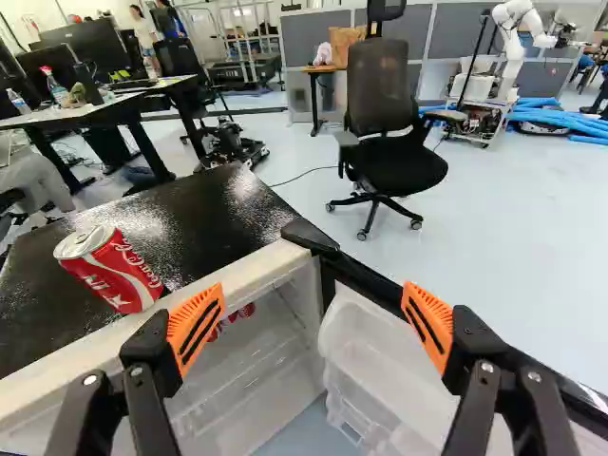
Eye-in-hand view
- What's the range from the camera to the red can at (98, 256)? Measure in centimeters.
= 21.6
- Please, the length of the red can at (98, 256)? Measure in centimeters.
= 10.7
